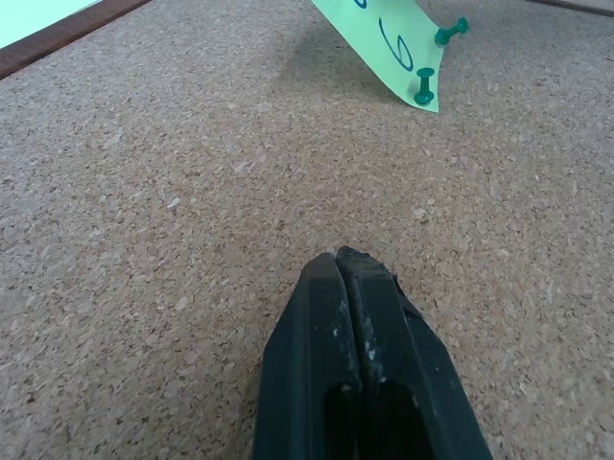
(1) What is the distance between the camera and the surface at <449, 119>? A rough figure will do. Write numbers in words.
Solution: one hundred fifty-two millimetres
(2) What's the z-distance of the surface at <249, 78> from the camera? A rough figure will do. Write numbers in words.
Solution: one hundred sixty-six millimetres
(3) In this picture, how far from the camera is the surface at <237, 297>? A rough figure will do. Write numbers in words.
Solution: one hundred two millimetres
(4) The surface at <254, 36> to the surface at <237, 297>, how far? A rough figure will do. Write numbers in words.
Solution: one hundred forty-six millimetres
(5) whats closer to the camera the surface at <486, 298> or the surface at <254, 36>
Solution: the surface at <486, 298>
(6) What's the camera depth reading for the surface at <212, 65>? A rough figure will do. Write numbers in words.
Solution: one hundred seventy-two millimetres
